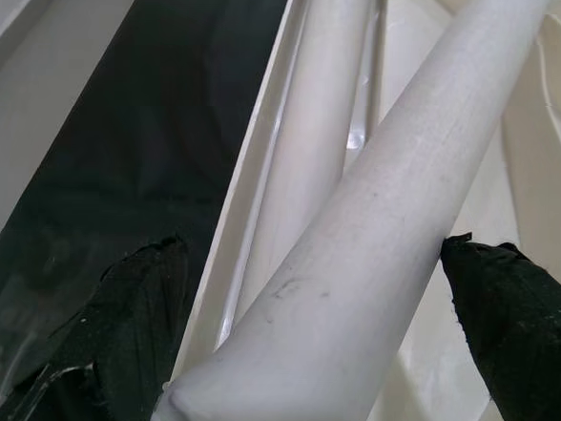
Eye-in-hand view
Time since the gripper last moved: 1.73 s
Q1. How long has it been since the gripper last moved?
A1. 1.73 s

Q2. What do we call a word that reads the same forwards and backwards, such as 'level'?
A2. It is called a palindrome.

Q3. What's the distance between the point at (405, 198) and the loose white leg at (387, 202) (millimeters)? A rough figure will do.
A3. 5

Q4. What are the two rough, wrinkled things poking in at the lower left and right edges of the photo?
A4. They are the fingers of the gripper.

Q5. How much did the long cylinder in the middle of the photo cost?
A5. Can't tell from the photo

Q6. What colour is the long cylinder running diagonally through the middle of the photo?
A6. White

